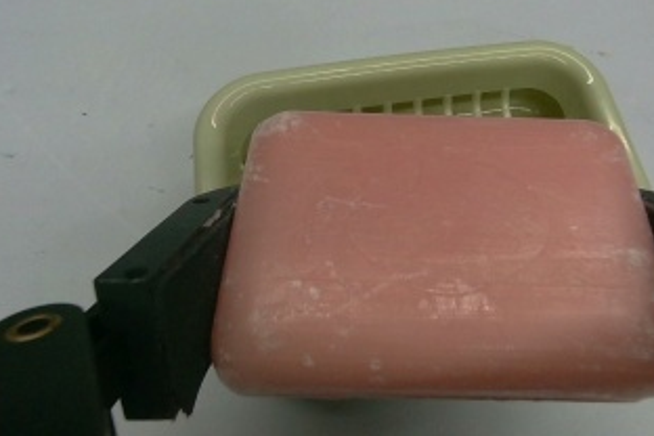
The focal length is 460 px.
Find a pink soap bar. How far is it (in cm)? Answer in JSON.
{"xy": [445, 273], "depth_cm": 7.1}
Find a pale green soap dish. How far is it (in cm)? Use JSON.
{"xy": [531, 78], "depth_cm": 14.5}
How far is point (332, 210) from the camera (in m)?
0.076
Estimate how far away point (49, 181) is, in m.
0.150
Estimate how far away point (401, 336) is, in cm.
6.6
